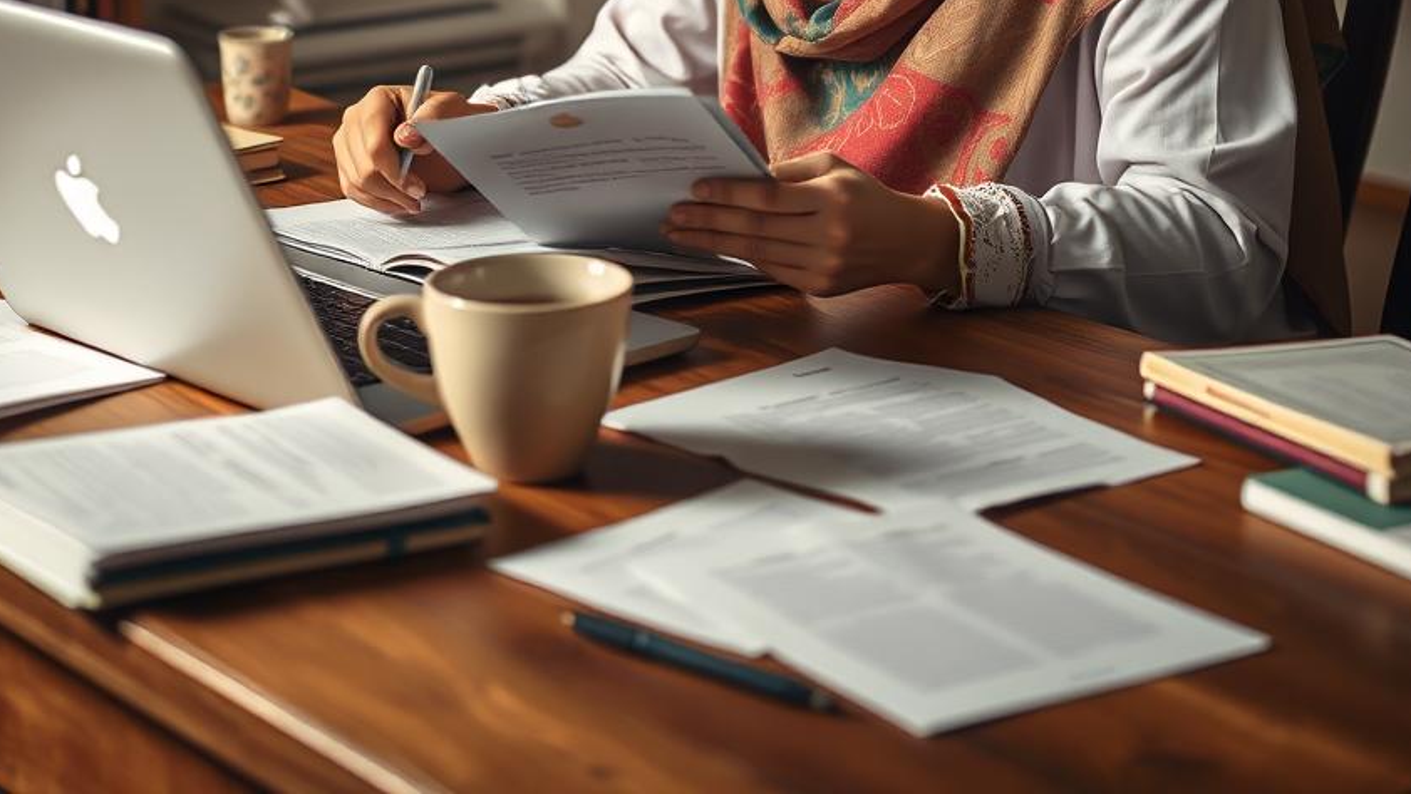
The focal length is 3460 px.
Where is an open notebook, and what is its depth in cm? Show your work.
Position in the image: (478, 238)
Endpoints: (267, 215), (763, 280)
Apparent span = √((763 - 267)² + (280 - 215)²) = 500 px
Real span ≈ 27.1 cm
Depth = focal length · real span / apparent span = 3460 · 27.1 / 500 = 187.5 cm
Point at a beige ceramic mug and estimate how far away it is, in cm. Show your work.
Position in the image: (515, 355)
Endpoints: (361, 332), (620, 369)
Apparent span = √((620 - 361)² + (369 - 332)²) = 262 px
Real span ≈ 11.5 cm
Depth = focal length · real span / apparent span = 3460 · 11.5 / 262 = 151.9 cm
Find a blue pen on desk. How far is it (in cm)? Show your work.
Position in the image: (697, 660)
Endpoints: (567, 617), (833, 706)
Apparent span = √((833 - 567)² + (706 - 617)²) = 280 px
Real span ≈ 11.0 cm
Depth = focal length · real span / apparent span = 3460 · 11.0 / 280 = 135.9 cm
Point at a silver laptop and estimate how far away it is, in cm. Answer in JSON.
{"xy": [131, 200], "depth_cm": 159.9}
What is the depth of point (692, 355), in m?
1.69
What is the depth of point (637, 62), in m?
2.33
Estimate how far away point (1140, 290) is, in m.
1.83
